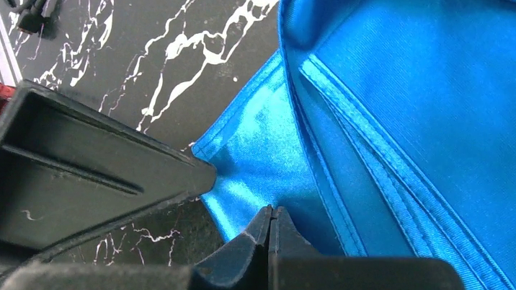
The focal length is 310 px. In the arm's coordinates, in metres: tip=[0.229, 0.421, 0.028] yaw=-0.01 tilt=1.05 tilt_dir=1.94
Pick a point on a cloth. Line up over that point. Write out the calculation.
Cloth: at (404, 129)
Going straight down, the gripper lands at: (277, 212)
Error right in the image ≈ 0.062 m
Error up in the image ≈ 0.034 m
Image right, in the arm's axes = (cos(yaw), sin(yaw)) = (cos(-0.01), sin(-0.01)) = (1.000, -0.010)
Image up, in the arm's axes = (-sin(yaw), cos(yaw)) = (0.010, 1.000)
Move = error right * image right + error up * image up = 0.062 * (1.000, -0.010) + 0.034 * (0.010, 1.000) = (0.062, 0.033) m
New position = tip + move = (0.229, 0.421) + (0.062, 0.033) = (0.291, 0.454) m
Length of the move = sqrt(0.062^2 + 0.033^2) = 0.070 m
Lined up already (within 0.02 m)? 0.070 >= 0.02, so no
